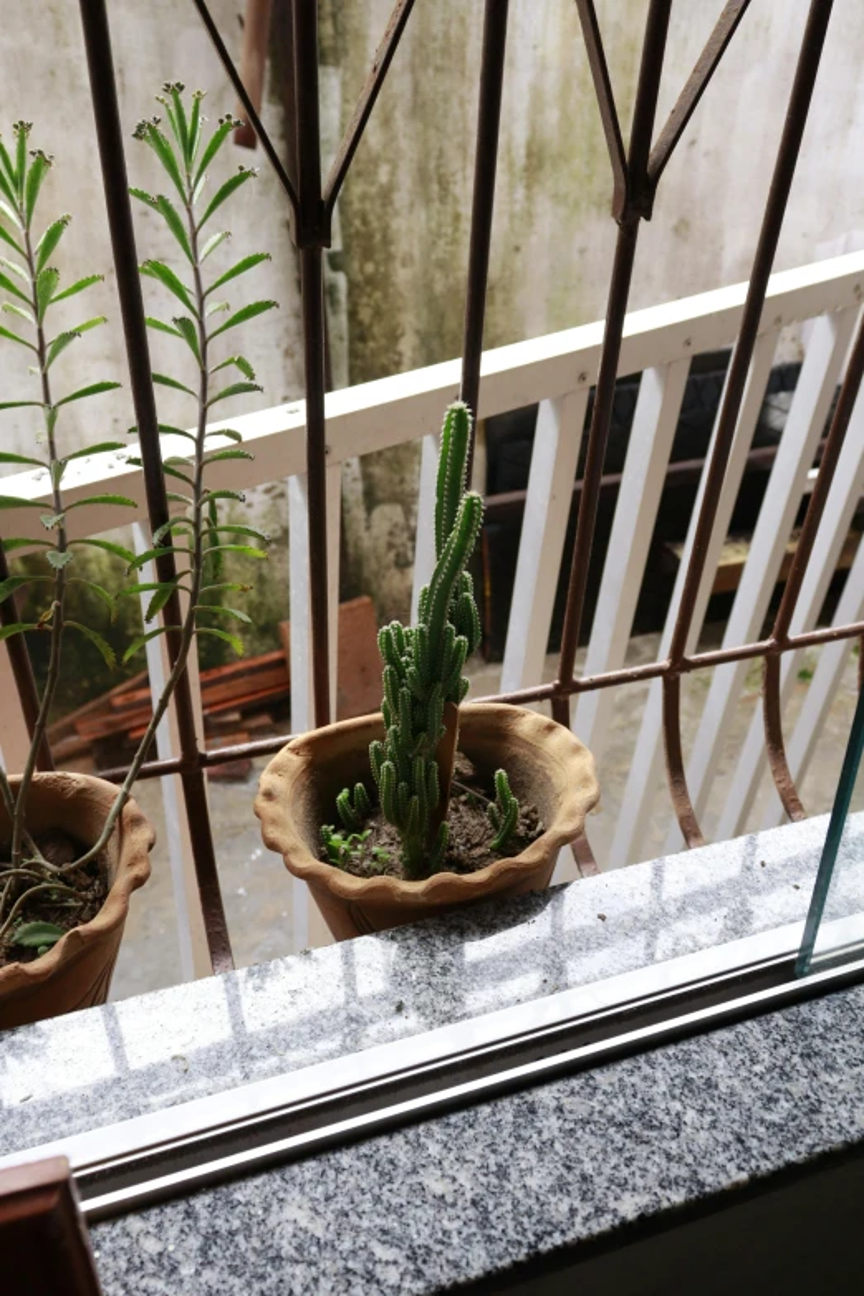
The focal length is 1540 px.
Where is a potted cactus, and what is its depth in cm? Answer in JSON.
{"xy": [429, 765], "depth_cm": 90.5}
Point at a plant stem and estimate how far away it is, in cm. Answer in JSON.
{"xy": [196, 563], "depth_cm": 87.2}
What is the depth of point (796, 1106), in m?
0.797
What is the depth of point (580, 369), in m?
1.212
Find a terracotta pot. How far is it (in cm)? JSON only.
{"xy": [487, 750], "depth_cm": 103.8}
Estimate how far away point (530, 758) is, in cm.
101.8
